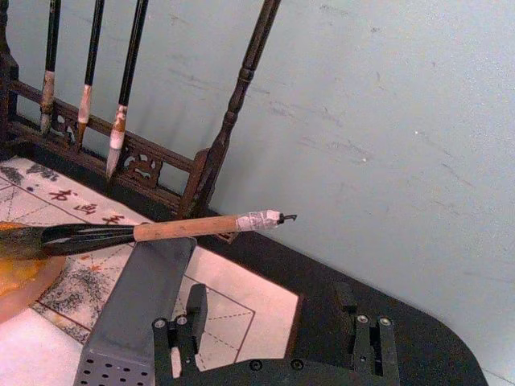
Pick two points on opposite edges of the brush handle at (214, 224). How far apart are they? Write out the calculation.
Real size ≈ 11.4 cm
Edge pixels: (134, 232), (280, 218)
Size in the image = √((280 − 134)² + (232 − 218)²) = 147 px
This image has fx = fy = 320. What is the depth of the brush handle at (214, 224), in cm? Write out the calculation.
Distance = focal length × real size / size in the image = 320 × 11.4 / 147 = 24.8 cm
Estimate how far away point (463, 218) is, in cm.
37.6
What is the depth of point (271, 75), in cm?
37.8
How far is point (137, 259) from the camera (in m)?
0.24
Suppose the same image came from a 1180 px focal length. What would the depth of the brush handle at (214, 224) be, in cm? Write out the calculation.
Distance = focal length × real size / size in the image = 1180 × 11.4 / 147 = 91.5 cm
